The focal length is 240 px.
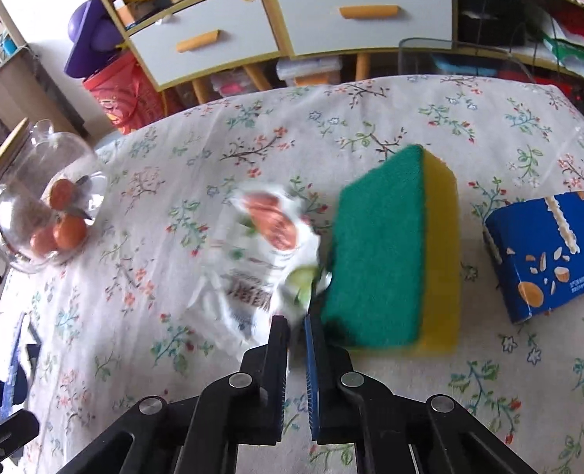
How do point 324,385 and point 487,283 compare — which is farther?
point 487,283

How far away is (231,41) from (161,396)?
0.740 m

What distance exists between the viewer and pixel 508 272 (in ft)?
0.361

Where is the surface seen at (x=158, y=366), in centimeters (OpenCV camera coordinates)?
(-10.2, 9.8, 16.3)

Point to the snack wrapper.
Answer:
(256, 256)

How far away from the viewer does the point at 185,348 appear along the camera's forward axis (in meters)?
0.167

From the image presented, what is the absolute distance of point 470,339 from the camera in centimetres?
12.1

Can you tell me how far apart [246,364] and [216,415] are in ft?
0.096

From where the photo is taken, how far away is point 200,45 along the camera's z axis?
540 millimetres

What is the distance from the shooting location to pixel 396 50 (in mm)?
478

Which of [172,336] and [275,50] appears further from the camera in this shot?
[275,50]

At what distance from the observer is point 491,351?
0.112m

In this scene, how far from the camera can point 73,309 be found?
226mm

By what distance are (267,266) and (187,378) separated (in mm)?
99

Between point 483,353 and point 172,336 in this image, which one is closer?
point 483,353

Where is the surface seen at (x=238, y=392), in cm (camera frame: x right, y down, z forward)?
(-1.6, 4.5, 6.5)

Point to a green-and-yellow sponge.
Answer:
[377, 248]

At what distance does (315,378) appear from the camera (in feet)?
0.246

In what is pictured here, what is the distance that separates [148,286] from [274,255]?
133 mm
